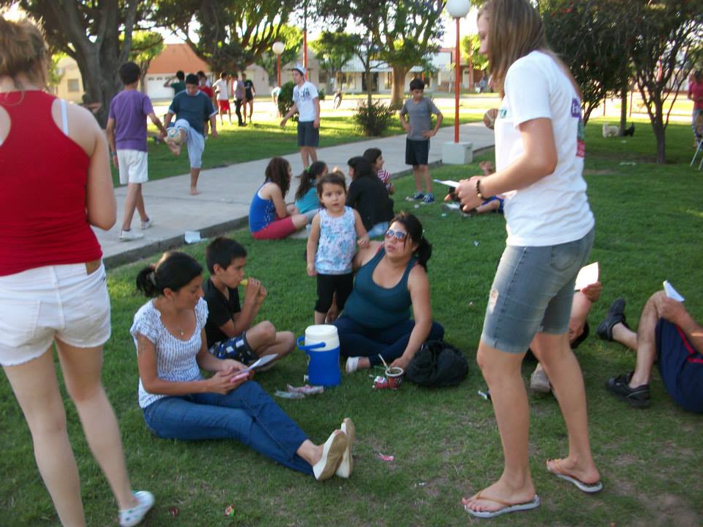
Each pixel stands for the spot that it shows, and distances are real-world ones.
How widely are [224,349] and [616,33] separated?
11.5m

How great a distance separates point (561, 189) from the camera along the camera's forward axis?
250cm

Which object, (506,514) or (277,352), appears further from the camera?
(277,352)

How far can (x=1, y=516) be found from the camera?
2.89 meters

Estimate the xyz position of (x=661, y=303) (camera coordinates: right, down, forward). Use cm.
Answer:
(166, 21, 371)

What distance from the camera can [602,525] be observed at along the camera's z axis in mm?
2775

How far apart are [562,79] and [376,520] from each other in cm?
185

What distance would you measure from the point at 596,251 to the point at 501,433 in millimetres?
4459

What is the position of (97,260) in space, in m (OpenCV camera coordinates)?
(-0.90, -0.01, 2.44)

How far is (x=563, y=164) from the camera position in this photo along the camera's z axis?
8.25 feet

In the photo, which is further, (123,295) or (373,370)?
(123,295)

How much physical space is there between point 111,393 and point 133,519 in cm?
133

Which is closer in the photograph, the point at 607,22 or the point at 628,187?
the point at 628,187

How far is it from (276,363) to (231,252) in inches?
35.7

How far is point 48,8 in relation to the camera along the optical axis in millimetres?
17937

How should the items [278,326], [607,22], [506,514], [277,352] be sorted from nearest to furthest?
[506,514]
[277,352]
[278,326]
[607,22]

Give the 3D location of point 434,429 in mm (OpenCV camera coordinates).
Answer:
(426, 855, 3578)

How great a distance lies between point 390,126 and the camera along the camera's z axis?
21.8 meters

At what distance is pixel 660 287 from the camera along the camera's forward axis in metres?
5.66

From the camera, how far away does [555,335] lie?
2828 mm

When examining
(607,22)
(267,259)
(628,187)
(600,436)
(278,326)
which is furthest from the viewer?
(607,22)

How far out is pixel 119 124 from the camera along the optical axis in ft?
25.3

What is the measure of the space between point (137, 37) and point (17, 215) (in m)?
45.1
